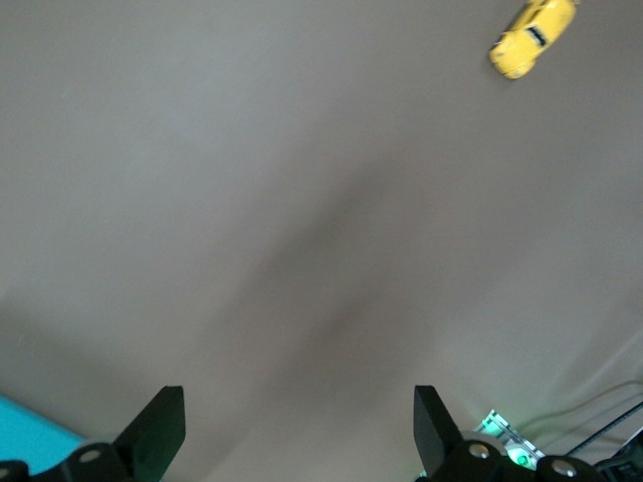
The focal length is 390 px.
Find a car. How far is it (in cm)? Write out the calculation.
Position in the image: (531, 38)
Edges: (515, 18), (550, 46)
Span in the image = √((550 - 515)² + (46 - 18)²) = 45 px
Physical span ≈ 4.9 cm
Depth = focal length · physical span / span in the image = 390 · 4.9 / 45 = 42.5 cm
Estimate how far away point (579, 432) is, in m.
0.64
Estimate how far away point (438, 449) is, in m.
0.12
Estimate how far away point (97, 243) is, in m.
0.43
